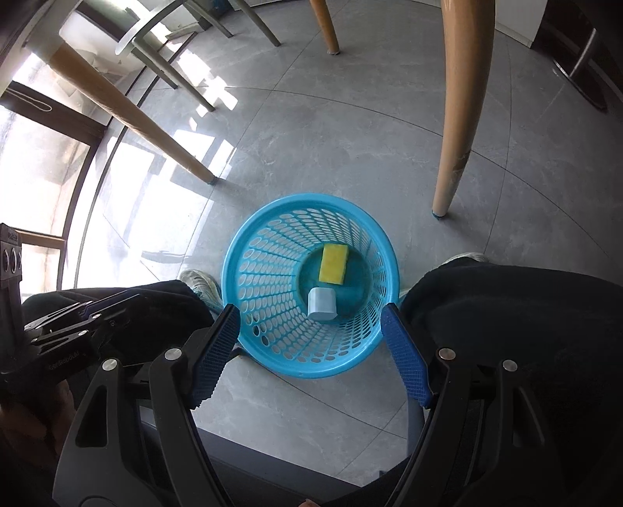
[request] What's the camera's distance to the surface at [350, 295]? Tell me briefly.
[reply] Looks like 55.8 cm.
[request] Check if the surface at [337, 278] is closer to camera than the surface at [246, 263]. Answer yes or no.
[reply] No.
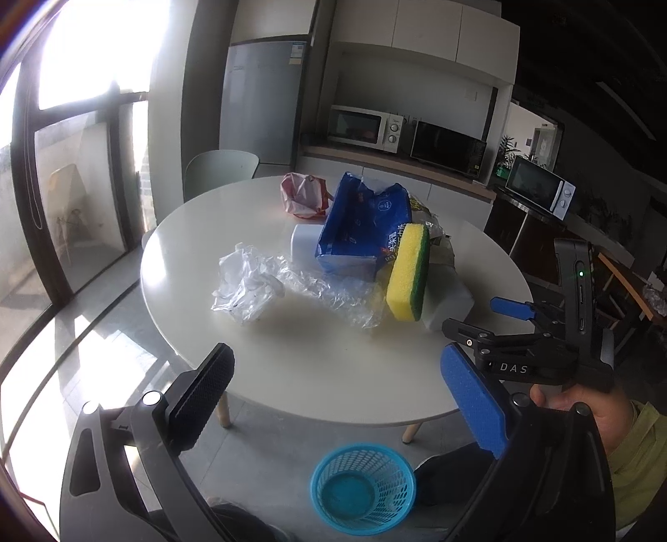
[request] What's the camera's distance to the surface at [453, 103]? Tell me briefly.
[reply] Looks like 139.4 cm.
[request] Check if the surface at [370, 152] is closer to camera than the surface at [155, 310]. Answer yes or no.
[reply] No.
